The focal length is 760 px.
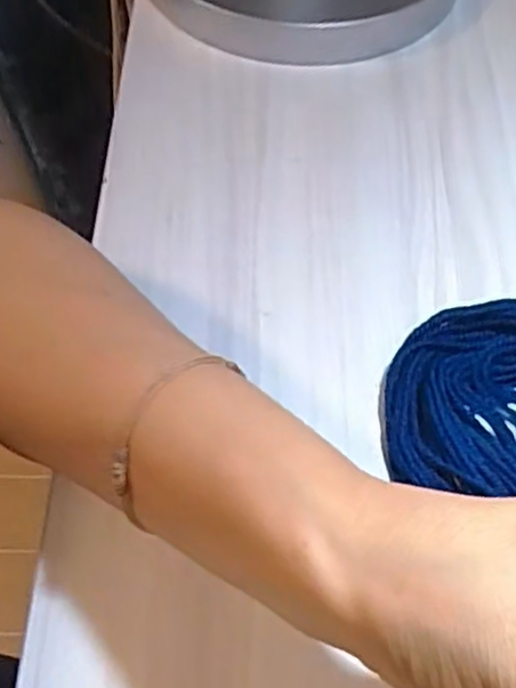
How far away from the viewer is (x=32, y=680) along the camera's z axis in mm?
228

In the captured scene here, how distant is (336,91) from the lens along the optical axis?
0.391 meters

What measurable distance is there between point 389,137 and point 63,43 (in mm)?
461

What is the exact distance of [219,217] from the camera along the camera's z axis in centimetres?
33.8

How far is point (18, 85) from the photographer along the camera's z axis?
2.704ft

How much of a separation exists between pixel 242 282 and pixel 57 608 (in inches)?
5.71

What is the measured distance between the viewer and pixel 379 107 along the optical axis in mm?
377

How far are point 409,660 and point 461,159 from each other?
28.1cm

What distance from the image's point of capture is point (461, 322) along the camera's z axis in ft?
0.922

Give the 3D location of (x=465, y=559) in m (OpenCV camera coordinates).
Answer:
(0.039, 0.041, 0.137)

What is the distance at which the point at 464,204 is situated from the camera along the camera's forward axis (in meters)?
0.349

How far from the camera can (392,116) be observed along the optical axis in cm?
37.0

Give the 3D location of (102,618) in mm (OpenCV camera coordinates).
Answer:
(-49, 89, 239)

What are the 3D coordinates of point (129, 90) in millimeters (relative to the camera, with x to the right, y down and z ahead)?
(-60, -120, 385)

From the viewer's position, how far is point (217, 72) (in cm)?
39.3
